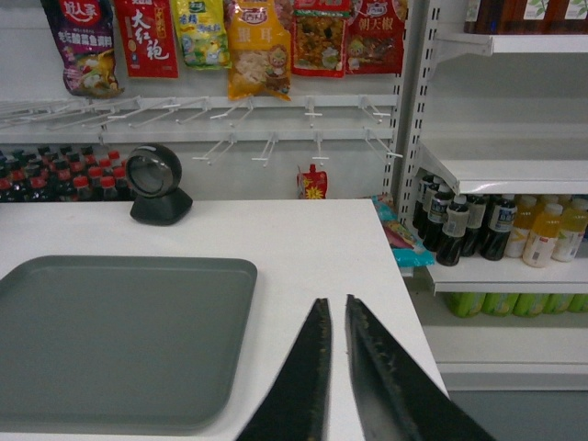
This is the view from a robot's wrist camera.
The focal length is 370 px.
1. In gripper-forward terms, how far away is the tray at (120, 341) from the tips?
About 21.9 centimetres along the axis.
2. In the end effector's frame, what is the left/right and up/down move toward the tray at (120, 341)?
Go 21.9 centimetres to the left and 25.4 centimetres down.
